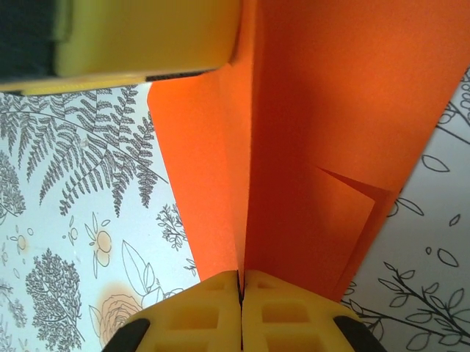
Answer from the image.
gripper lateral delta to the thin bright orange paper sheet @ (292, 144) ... 1.6 centimeters right
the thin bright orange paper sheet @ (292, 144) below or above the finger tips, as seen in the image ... Above
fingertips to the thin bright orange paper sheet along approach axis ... 1.4 centimeters
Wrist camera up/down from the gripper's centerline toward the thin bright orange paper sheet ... Up
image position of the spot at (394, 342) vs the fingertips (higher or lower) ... Lower
